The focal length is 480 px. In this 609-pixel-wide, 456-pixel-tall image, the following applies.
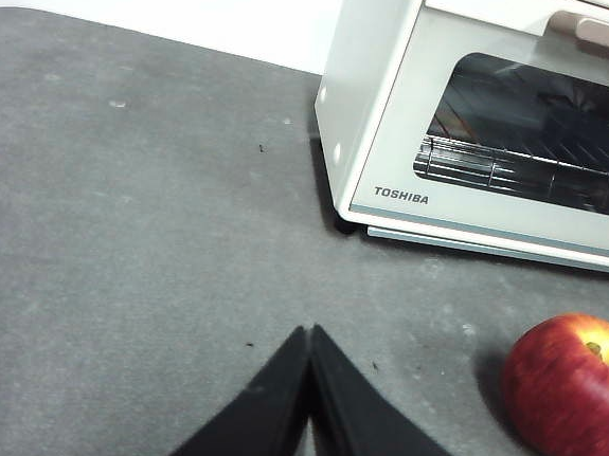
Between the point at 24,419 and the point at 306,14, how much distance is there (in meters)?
0.605

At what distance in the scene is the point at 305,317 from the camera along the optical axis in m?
0.301

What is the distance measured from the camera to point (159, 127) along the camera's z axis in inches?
18.03

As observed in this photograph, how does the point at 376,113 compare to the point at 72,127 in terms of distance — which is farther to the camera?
the point at 72,127

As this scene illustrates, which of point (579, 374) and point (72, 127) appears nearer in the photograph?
point (579, 374)

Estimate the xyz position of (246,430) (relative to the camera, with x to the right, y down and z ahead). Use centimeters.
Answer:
(-0.9, 3.2, 7.7)

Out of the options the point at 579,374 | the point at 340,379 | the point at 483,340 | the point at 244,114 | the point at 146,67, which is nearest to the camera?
the point at 340,379

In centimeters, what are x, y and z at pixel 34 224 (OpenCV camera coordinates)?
(-17.2, -0.2, 30.9)

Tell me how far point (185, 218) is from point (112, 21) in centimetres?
44.2

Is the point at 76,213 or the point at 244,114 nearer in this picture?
the point at 76,213

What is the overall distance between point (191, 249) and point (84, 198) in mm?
88

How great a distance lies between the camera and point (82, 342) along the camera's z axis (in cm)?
24.9

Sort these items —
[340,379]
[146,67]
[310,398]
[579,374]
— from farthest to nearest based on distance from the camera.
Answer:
[146,67] > [579,374] > [310,398] > [340,379]

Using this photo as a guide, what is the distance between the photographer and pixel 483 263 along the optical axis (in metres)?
0.401

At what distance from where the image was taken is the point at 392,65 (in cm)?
28.7

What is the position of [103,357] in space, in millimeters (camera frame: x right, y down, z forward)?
(-101, 65, 245)

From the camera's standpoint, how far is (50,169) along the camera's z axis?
1.182 ft

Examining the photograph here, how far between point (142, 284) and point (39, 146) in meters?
0.174

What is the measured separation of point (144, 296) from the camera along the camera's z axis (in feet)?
0.930

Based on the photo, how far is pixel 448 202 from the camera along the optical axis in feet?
1.156

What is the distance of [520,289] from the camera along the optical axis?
0.385 metres

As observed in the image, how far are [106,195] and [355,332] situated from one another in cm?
20.4

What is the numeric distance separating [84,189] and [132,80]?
0.226 m
